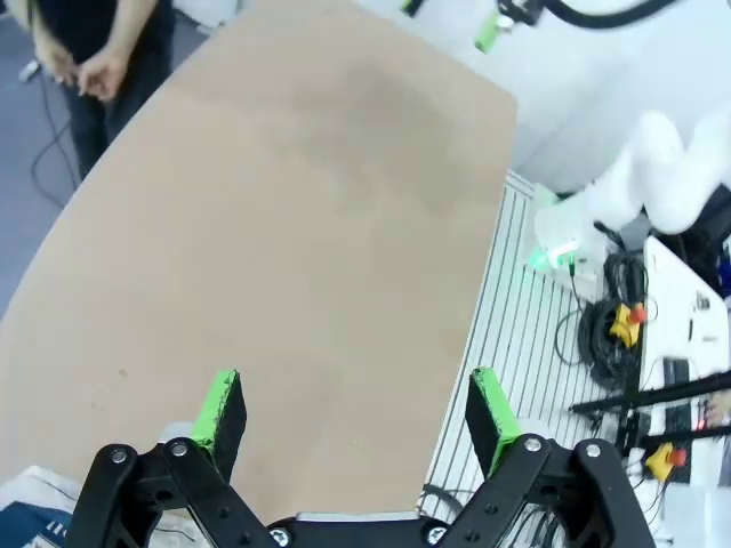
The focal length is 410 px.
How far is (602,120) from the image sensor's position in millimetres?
1258

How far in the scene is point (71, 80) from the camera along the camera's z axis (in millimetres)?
598

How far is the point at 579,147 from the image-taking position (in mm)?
1406

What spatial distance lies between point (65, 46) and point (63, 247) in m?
0.462

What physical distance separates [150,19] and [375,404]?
0.872m

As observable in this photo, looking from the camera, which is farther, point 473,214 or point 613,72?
point 613,72

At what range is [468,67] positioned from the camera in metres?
0.877

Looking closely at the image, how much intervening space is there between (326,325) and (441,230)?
0.260 m

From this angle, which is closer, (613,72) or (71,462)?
(71,462)

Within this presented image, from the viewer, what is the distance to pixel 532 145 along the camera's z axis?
1.492 meters

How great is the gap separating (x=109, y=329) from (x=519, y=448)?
49.4 centimetres

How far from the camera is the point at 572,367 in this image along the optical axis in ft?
2.912

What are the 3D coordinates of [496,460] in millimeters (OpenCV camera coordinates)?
(34, 47, 105)

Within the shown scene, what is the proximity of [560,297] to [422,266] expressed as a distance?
0.498m

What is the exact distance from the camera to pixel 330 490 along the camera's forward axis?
47.1cm

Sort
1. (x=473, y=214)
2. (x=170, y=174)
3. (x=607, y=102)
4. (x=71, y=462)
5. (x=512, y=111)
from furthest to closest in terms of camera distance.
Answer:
(x=607, y=102) → (x=512, y=111) → (x=473, y=214) → (x=170, y=174) → (x=71, y=462)

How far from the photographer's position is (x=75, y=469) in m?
0.363

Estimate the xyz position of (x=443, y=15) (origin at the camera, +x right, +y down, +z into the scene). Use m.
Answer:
(0.228, -0.906, 1.120)

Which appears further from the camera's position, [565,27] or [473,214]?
[565,27]

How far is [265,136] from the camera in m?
0.600

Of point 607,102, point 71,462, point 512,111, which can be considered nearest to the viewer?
point 71,462

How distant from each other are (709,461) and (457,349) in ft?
2.389

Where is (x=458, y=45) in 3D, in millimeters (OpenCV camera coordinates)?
(288, -845, 1208)
